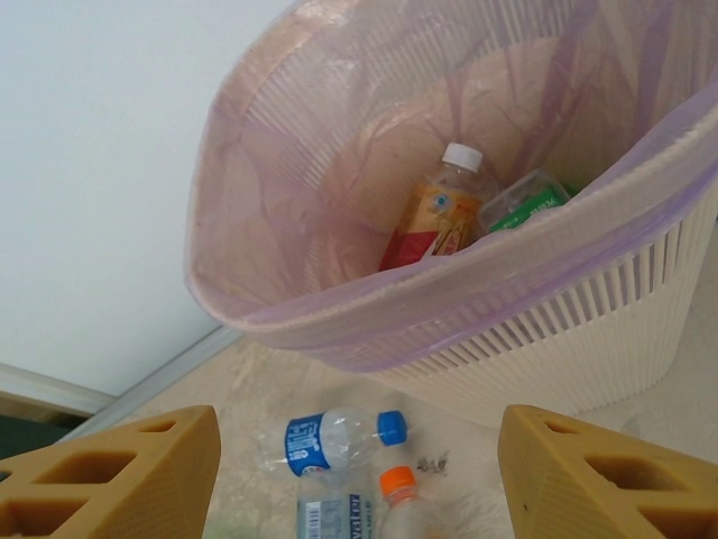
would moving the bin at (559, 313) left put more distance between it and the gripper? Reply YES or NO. NO
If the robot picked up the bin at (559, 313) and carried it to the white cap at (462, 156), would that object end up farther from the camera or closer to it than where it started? farther
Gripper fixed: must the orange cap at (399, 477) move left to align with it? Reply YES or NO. YES
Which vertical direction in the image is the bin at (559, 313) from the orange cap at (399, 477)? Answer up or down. up
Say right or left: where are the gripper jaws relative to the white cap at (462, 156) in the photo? left
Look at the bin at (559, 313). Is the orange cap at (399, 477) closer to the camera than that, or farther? farther
